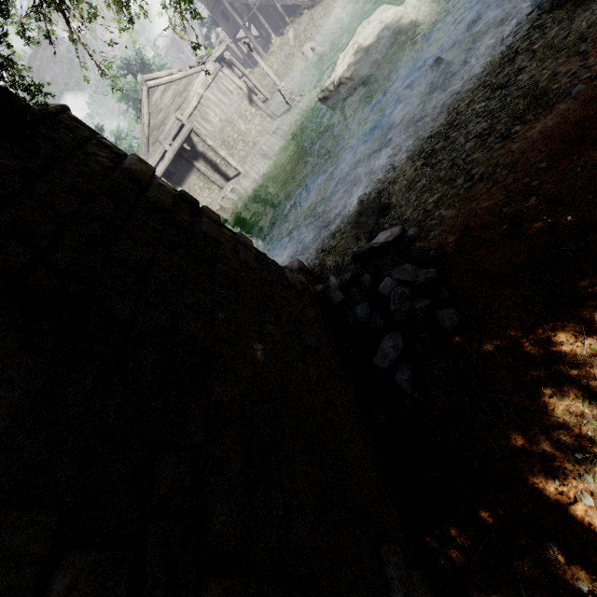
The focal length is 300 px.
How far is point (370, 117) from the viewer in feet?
49.0

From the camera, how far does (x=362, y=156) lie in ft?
43.6

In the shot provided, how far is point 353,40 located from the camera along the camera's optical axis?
1727 centimetres

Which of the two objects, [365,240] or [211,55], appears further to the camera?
[211,55]

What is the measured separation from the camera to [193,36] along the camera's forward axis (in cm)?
5972

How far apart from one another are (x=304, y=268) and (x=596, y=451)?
7.18 m

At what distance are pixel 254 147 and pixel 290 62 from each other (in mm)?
10447

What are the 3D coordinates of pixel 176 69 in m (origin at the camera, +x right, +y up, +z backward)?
(-10.19, 19.17, -24.98)

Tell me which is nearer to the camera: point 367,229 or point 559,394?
point 559,394

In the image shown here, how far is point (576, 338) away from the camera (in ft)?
11.7

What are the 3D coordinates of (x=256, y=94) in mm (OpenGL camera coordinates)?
(-4211, 20676, -30281)

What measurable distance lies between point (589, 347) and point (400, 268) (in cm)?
300

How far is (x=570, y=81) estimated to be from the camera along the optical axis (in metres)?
5.64

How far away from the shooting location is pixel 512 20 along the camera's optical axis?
9305 millimetres

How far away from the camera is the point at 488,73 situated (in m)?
8.57

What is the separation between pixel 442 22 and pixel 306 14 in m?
20.9

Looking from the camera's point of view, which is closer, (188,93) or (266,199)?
(266,199)

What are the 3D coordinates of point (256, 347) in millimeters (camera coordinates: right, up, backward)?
(-546, -630, -3838)

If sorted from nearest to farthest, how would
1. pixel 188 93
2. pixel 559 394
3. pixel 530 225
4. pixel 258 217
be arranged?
pixel 559 394 < pixel 530 225 < pixel 258 217 < pixel 188 93

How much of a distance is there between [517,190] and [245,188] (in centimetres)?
2200

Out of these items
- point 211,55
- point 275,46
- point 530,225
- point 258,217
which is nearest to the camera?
point 530,225

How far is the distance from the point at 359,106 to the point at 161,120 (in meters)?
15.4

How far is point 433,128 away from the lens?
940 cm
